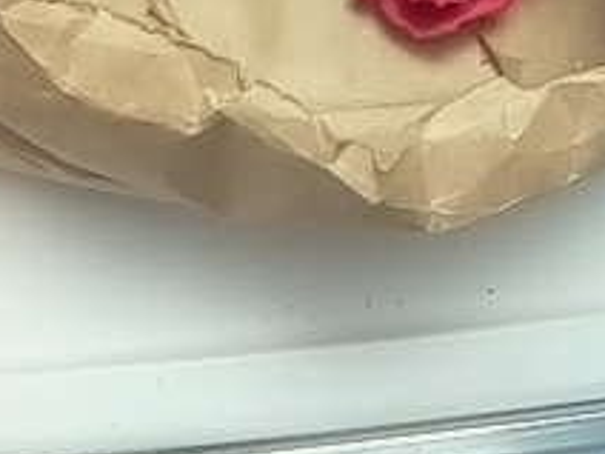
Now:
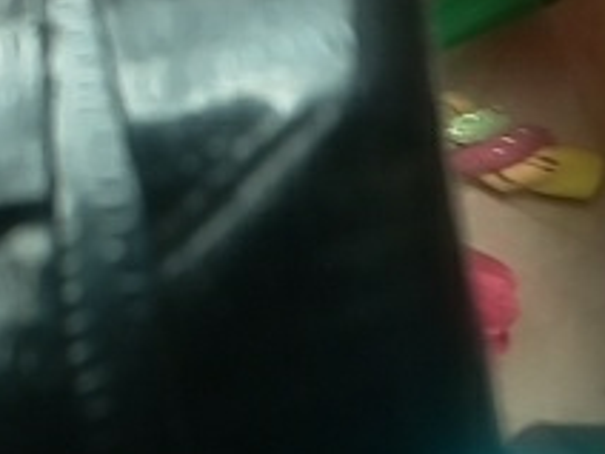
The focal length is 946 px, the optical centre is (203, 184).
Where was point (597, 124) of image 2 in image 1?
out of view
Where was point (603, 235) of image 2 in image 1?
out of view
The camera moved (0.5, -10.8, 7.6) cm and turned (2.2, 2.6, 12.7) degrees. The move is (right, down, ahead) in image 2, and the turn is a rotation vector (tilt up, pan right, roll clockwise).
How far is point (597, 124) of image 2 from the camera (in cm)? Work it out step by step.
Match in image 1: out of view, so can't triangulate
Depth by eye ≈ 22.6 cm
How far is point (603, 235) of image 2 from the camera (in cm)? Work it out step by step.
Match in image 1: out of view, so can't triangulate
Depth by eye ≈ 22.4 cm
